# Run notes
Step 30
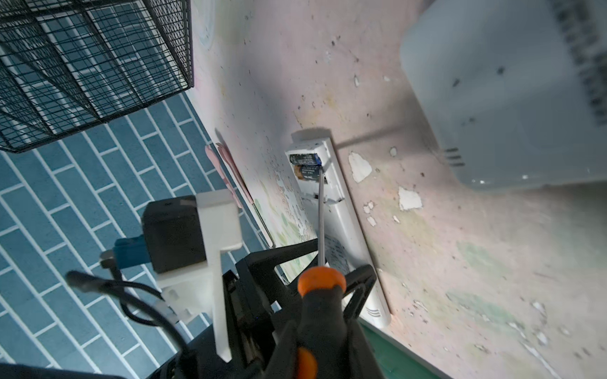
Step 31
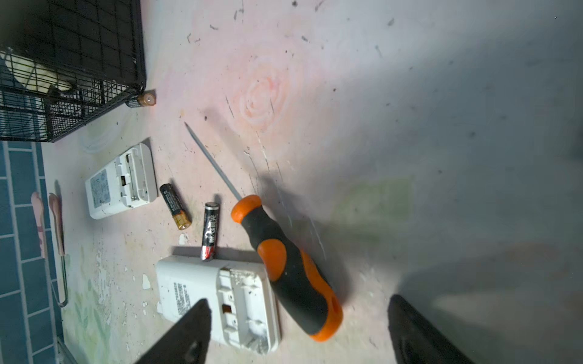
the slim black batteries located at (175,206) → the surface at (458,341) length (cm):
20.3
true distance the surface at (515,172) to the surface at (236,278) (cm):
14.6
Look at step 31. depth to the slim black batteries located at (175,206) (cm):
18.0
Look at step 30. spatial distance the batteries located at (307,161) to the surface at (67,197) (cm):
59.5
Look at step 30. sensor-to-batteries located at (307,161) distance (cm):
17.1
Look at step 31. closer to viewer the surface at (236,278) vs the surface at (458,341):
surface at (458,341)
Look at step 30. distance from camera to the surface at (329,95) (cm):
13.5
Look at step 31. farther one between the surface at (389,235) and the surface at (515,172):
surface at (389,235)
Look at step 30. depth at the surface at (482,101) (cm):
5.8
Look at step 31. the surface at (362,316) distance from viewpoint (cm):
10.6
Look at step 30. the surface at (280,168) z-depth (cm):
26.1
